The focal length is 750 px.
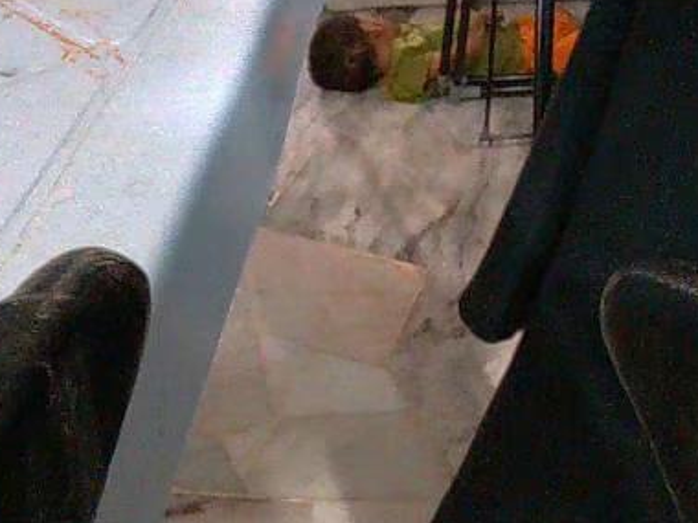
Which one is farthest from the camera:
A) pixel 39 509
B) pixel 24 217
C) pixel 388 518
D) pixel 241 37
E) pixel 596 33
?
pixel 388 518

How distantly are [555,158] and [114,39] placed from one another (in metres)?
0.24

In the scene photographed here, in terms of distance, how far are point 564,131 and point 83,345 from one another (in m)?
0.34

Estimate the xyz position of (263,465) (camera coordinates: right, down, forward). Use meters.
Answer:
(-0.106, 0.251, 0.933)

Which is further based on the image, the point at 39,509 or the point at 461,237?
the point at 461,237

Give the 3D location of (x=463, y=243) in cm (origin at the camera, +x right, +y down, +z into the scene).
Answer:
(18.0, -3.0, 119.6)

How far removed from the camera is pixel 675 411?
87 millimetres

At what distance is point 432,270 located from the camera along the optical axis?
45.54 inches

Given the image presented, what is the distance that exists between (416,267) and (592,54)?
0.81m

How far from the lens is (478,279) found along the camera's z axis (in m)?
0.48

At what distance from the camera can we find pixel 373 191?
1280 mm

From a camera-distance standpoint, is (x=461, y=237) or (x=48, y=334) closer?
(x=48, y=334)

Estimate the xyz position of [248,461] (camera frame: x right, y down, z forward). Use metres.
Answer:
(-0.125, 0.248, 0.937)

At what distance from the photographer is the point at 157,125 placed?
187 millimetres

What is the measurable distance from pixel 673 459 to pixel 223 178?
130 millimetres

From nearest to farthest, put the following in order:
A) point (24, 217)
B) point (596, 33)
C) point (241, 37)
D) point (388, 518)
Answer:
point (24, 217)
point (241, 37)
point (596, 33)
point (388, 518)

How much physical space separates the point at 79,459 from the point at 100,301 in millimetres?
17

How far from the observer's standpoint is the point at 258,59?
22.4 centimetres

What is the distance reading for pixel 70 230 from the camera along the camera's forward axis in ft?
0.51

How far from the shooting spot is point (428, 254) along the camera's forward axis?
118.2 cm

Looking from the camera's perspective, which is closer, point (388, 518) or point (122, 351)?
point (122, 351)

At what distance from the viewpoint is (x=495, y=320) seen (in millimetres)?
469

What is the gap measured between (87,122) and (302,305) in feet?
3.04
